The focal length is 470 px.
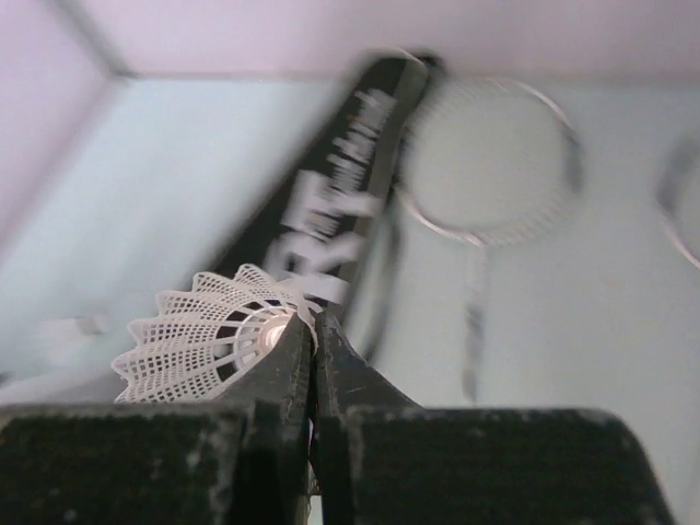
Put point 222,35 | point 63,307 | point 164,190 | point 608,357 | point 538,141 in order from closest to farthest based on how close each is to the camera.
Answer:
point 608,357 → point 538,141 → point 63,307 → point 164,190 → point 222,35

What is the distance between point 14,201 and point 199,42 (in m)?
0.420

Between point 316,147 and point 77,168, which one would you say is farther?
point 77,168

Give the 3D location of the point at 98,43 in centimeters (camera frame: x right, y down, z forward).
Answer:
(-46.7, -40.8, 83.7)

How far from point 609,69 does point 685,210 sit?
217 millimetres

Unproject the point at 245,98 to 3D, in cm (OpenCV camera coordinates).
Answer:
(-17.0, -26.4, 74.9)

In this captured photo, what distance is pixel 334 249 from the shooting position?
549 millimetres

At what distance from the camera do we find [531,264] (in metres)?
0.499

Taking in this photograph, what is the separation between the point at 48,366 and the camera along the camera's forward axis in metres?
0.586

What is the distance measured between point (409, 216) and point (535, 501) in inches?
21.22

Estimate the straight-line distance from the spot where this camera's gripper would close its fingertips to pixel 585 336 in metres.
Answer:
0.384

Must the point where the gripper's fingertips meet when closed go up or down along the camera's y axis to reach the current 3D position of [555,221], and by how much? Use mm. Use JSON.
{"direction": "up", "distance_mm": 62}

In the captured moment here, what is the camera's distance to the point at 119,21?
2.613ft

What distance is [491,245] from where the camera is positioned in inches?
20.31

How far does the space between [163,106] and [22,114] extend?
0.763 feet

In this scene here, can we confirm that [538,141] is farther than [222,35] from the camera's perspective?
No

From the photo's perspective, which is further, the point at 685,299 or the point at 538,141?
the point at 538,141

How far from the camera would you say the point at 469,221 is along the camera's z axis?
53.8 cm

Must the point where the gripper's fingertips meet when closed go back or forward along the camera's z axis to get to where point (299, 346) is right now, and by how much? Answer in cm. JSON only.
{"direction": "back", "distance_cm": 4.1}

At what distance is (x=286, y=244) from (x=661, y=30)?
1.585 feet

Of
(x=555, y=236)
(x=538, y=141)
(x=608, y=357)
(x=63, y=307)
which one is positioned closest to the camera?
(x=608, y=357)

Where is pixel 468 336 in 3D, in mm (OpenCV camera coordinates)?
(116, 73, 476)

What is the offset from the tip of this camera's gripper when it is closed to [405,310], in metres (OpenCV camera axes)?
(0.070, 0.032, 0.358)

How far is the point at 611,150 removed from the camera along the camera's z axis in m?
0.541

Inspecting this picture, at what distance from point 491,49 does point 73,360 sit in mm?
678

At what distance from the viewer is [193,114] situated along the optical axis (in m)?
0.765

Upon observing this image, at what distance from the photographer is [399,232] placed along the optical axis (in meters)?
0.554
